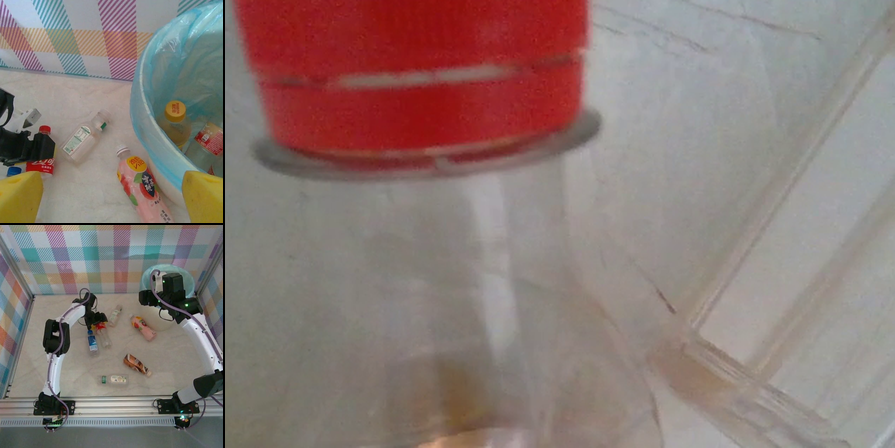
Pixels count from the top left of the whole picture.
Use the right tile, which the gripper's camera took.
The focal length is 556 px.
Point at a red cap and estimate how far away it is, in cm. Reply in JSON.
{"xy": [412, 44], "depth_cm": 7.3}
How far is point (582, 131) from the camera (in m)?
0.097
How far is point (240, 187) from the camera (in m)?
0.078
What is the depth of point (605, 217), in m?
0.106
